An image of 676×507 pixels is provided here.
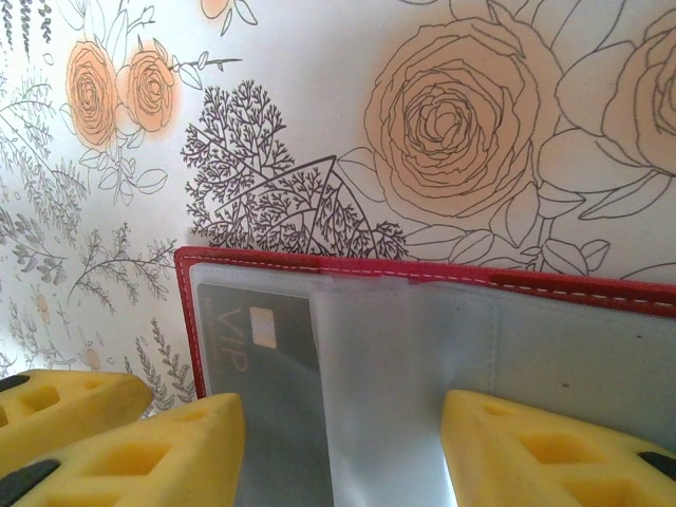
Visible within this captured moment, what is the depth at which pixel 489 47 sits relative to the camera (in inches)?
3.01

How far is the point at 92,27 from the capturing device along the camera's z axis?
0.495ft

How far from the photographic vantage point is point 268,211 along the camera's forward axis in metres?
0.117

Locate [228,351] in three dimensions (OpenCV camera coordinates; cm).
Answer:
(-3.4, 2.9, 12.3)

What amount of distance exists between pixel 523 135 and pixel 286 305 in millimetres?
66

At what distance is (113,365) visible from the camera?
0.648 feet

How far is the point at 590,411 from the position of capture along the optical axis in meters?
0.077

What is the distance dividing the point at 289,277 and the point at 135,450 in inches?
1.95

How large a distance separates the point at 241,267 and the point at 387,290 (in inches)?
1.84

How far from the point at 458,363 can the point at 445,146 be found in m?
0.047

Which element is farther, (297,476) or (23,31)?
(23,31)

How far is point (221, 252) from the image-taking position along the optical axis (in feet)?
0.432

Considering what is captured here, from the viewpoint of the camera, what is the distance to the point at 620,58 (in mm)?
66

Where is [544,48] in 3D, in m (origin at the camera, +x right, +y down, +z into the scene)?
(0.036, -0.036, 0.071)

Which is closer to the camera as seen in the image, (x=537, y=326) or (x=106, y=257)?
(x=537, y=326)

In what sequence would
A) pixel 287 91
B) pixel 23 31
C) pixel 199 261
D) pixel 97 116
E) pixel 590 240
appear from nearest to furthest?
pixel 590 240
pixel 287 91
pixel 199 261
pixel 97 116
pixel 23 31

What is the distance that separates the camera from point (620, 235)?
2.77 inches

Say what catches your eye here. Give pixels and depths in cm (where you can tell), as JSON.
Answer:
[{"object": "card holder", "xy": [318, 275], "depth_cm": 10.6}, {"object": "loose clear pocket leaf", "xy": [423, 381]}]
